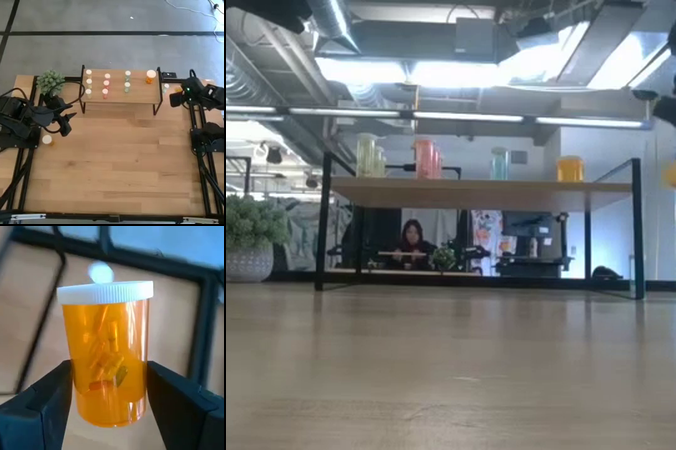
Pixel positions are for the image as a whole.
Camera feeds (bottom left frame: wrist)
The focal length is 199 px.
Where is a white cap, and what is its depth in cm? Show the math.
Pixel: (106, 293)
Edge pixels: (57, 296), (152, 290)
Apparent size = √((152 - 57)² + (296 - 290)²) = 95 px
Actual size ≈ 4.2 cm
Depth = focal length · actual size / apparent size = 199 · 4.2 / 95 = 8.8 cm
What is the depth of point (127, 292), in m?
0.081
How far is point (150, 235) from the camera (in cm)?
33.0
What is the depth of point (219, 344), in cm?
26.5
